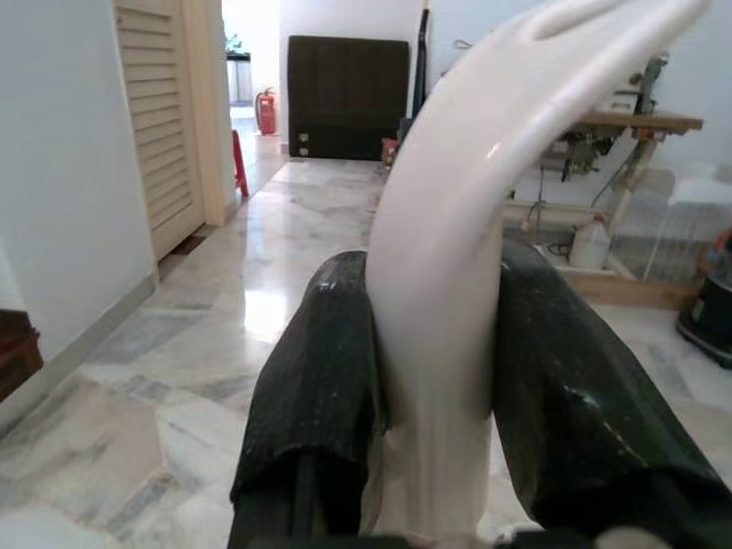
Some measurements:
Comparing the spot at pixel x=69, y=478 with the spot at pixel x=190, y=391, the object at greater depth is the spot at pixel x=190, y=391.
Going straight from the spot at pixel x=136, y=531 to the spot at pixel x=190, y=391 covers 0.376 m.
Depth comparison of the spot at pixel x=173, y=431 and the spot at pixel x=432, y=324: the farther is the spot at pixel x=173, y=431.
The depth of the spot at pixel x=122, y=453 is 1.053 m.
